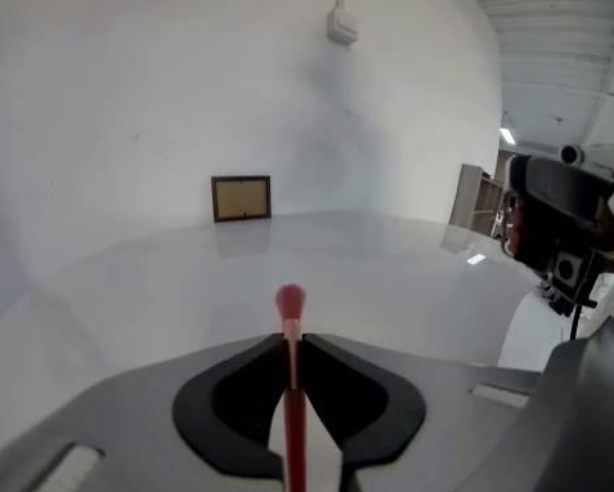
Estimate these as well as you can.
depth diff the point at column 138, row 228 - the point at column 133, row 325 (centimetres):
22.6
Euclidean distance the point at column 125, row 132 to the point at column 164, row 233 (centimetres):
27.3
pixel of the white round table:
column 137, row 299
